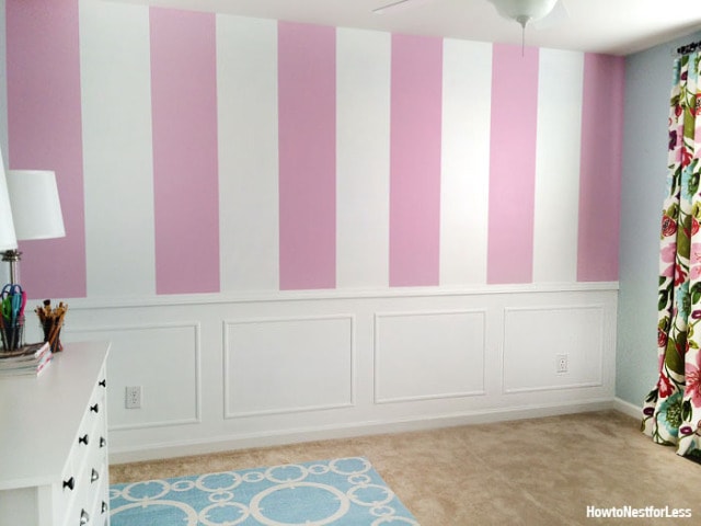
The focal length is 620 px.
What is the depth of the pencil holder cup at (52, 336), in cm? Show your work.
Endpoints: (54, 317), (54, 352)
True span ≈ 12.7 cm
Span in pixels = 352 − 317 = 35 px
Depth = focal length × true span ÷ span in pixels = 620 × 12.7 ÷ 35 = 225.0 cm
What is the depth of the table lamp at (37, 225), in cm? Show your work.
Endpoints: (25, 169), (16, 282)
True span ≈ 37.0 cm
Span in pixels = √((25 − 16)² + (282 − 169)²) = 113 px
Depth = focal length × true span ÷ span in pixels = 620 × 37.0 ÷ 113 = 203.0 cm
